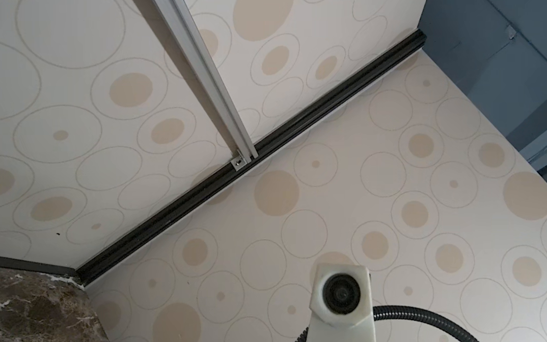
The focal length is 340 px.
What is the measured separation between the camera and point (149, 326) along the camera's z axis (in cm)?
73.6

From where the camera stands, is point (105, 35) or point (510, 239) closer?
point (105, 35)

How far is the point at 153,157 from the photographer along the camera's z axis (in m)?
0.654

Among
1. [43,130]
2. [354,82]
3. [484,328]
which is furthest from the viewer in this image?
[354,82]

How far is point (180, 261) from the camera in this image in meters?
0.776

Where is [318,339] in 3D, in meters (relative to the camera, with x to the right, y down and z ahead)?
(0.016, 0.054, 0.109)

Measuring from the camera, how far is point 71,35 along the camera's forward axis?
42.6 cm

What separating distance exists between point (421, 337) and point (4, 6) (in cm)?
76.9

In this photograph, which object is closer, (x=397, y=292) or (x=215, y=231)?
(x=397, y=292)

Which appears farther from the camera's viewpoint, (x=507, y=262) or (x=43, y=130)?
(x=507, y=262)

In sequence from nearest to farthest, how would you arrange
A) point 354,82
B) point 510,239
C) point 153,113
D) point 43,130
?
point 43,130
point 153,113
point 510,239
point 354,82

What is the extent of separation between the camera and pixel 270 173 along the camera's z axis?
820 millimetres

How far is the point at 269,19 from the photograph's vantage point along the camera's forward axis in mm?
563

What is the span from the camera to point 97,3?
416mm

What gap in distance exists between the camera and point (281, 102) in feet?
2.482

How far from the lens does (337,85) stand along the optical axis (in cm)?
83.8

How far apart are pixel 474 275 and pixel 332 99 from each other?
487 millimetres

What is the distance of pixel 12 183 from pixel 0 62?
0.190 m

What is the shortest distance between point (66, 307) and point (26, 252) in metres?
0.115

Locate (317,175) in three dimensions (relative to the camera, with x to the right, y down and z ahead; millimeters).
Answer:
(108, 13, 800)

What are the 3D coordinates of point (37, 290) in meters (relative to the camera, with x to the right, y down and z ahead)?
(-0.388, 0.190, 0.592)

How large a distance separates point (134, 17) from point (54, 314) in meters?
0.464

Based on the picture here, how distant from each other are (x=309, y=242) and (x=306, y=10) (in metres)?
0.424
